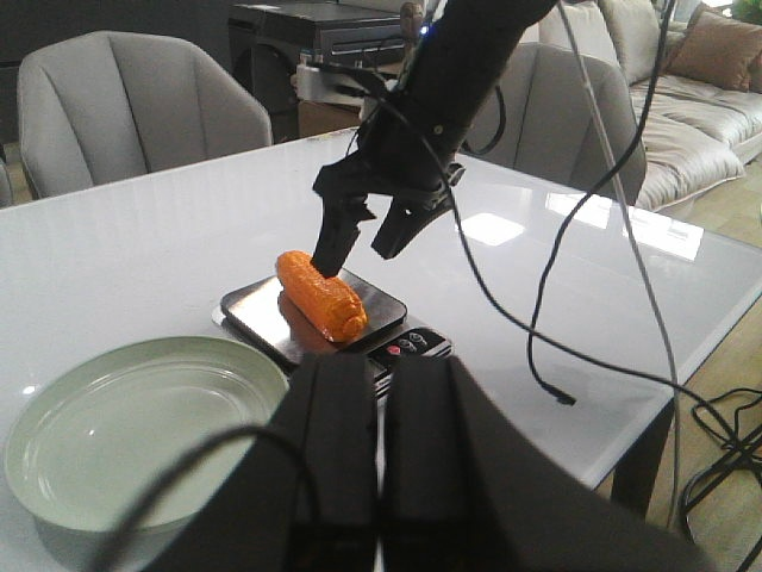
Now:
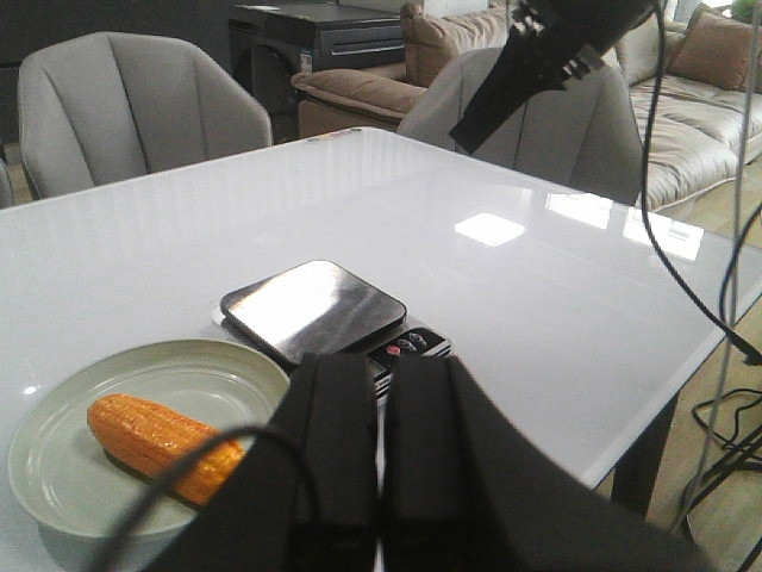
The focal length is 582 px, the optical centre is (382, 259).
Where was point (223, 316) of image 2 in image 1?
[223, 316]
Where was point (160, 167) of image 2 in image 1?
[159, 166]
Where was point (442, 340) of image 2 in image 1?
[442, 340]
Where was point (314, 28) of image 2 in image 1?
[314, 27]
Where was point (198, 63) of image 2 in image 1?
[197, 63]
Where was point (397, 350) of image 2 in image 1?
[397, 350]
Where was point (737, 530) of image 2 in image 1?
[737, 530]
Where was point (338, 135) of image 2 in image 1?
[338, 134]
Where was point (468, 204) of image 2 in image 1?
[468, 203]
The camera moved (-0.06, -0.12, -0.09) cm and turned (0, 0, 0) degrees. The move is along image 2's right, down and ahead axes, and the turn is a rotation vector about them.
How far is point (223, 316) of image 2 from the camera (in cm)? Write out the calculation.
Match in image 1: (223, 316)
Lens distortion: small
Corrected for the turn = (223, 316) rotated by (0, 0, 0) degrees = (223, 316)
Shift in x = 223 - 223 = 0 px, too small to triangulate
Depth ≈ 56.3 cm
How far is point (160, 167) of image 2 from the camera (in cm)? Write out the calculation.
Match in image 1: (159, 166)
Lens distortion: small
Corrected for the turn = (159, 166) rotated by (0, 0, 0) degrees = (159, 166)
Shift in x = 159 - 160 = -1 px, too small to triangulate
Depth ≈ 124.4 cm
